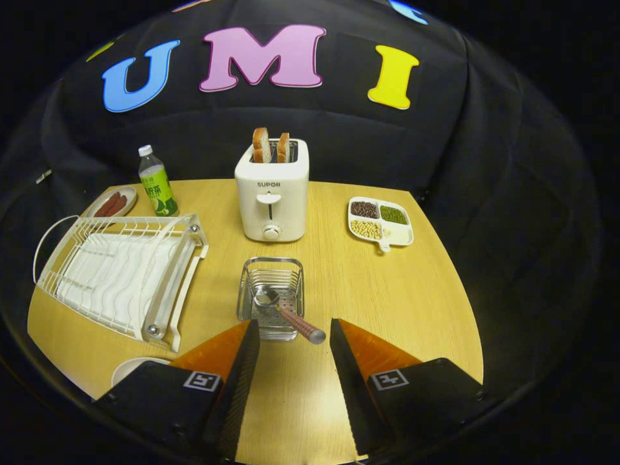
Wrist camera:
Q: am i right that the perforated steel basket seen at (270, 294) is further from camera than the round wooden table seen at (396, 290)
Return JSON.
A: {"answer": false}
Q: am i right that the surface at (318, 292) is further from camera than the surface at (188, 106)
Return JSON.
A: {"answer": false}
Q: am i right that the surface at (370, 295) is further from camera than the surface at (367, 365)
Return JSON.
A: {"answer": true}
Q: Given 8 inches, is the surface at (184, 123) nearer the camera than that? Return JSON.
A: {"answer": false}
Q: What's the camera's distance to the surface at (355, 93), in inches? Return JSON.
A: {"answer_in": 18.1}
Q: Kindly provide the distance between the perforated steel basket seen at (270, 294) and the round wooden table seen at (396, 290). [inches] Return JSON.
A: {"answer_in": 7.7}
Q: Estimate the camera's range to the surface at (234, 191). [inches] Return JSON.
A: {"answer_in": 19.7}
